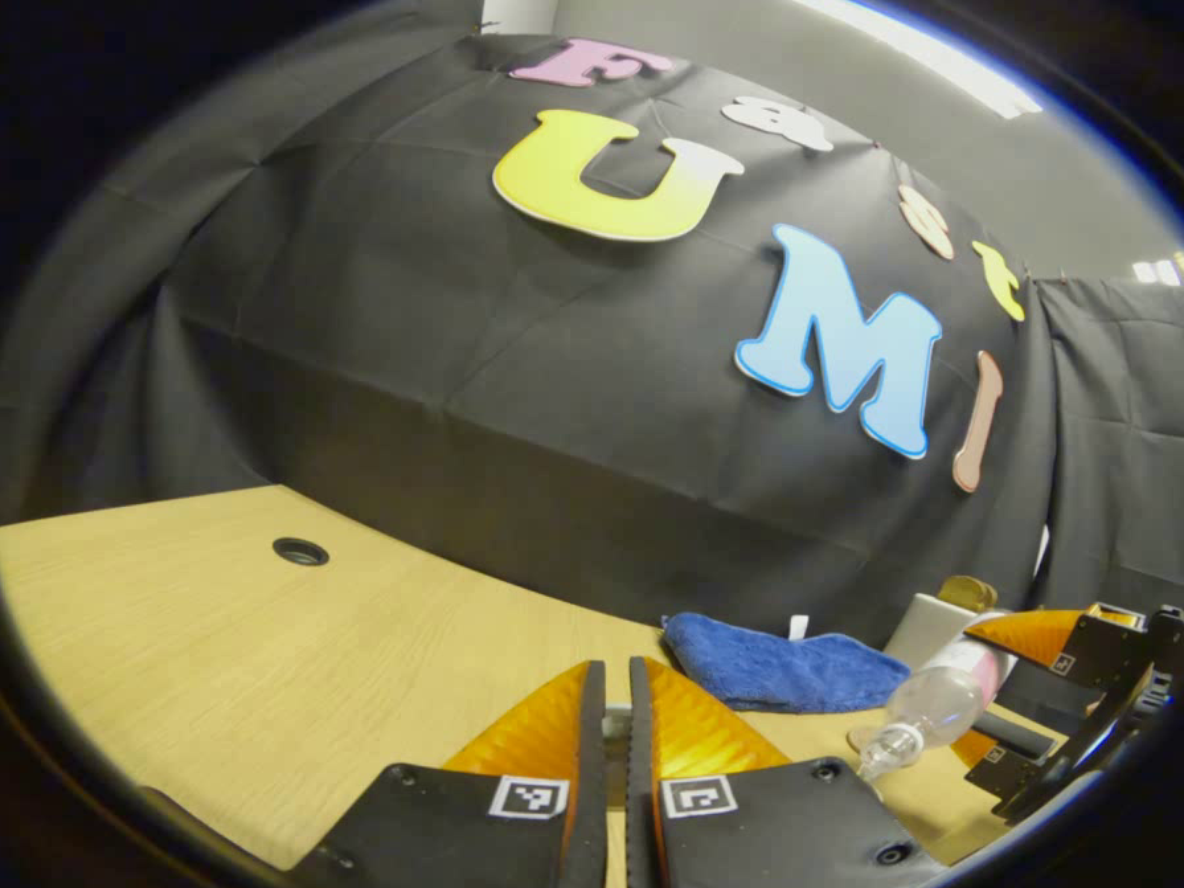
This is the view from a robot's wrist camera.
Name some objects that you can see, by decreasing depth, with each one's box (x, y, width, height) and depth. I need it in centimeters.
blue letter M: [734, 224, 208, 235]; 52.3 cm
white box: [884, 593, 92, 78]; 49.3 cm
yellow letter U: [493, 110, 252, 132]; 43.7 cm
blue towel: [663, 613, 247, 100]; 36.5 cm

